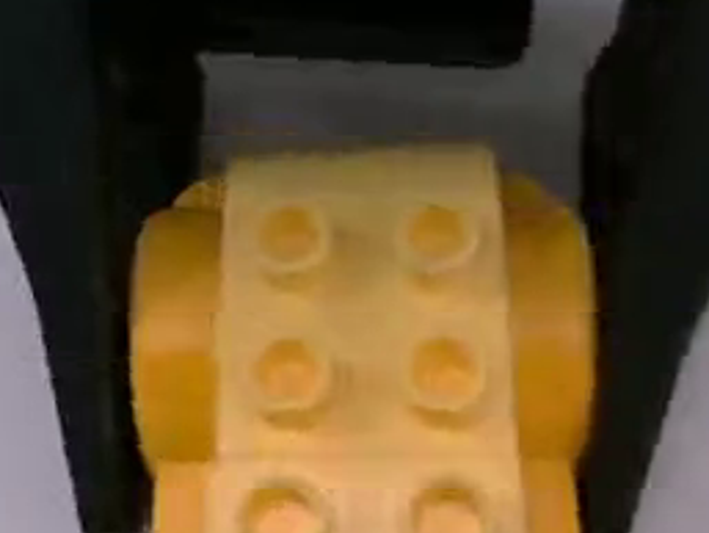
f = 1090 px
point (591, 274) camera depth (meters) ... 0.129
sensor-to-point (202, 352) distance (meters) ... 0.123
point (635, 17) depth from viewpoint (meters) ... 0.132
measured depth of point (360, 164) (meters) ... 0.131
